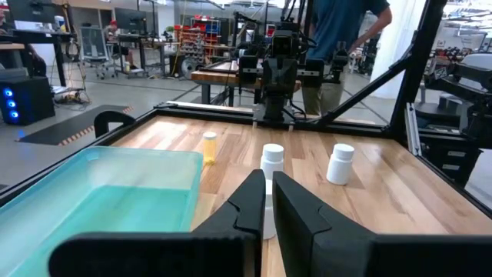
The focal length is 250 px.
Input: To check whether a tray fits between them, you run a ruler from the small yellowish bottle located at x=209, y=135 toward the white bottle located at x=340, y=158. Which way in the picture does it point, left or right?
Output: Right
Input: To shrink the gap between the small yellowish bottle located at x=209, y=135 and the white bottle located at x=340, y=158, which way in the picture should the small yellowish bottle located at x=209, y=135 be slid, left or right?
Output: Right
